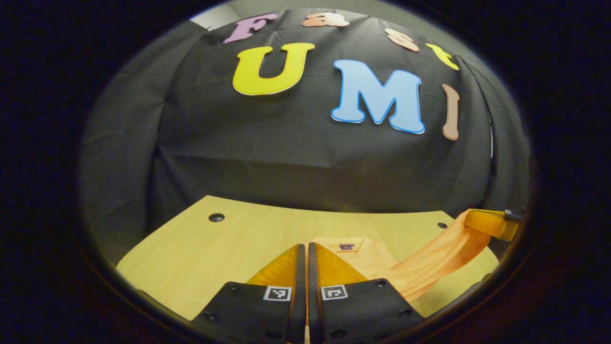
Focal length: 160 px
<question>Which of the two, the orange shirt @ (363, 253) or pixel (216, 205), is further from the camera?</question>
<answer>Probably pixel (216, 205).</answer>
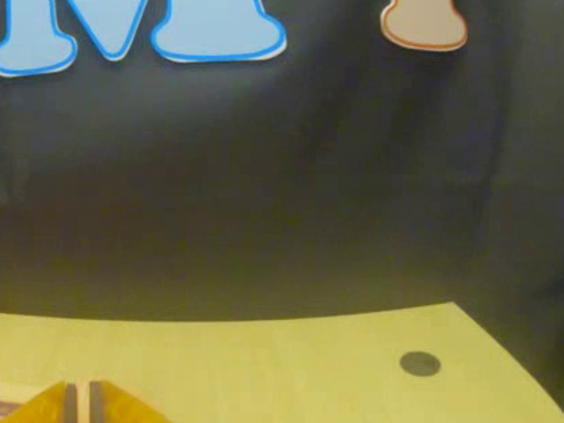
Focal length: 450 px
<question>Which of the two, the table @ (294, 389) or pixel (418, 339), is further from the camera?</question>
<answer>Probably pixel (418, 339).</answer>
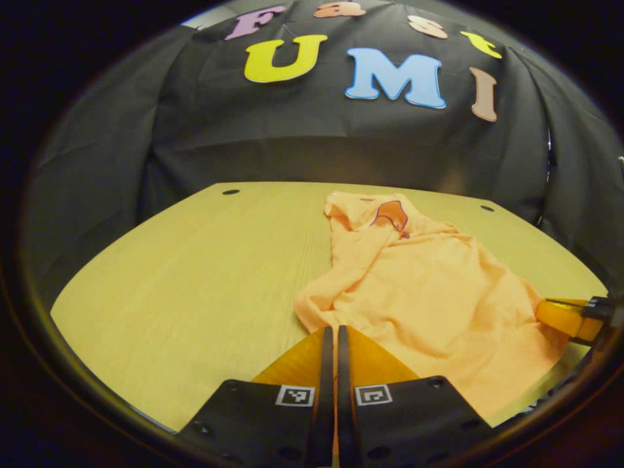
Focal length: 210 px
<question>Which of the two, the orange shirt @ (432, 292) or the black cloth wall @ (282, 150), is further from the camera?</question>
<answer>Probably the black cloth wall.</answer>
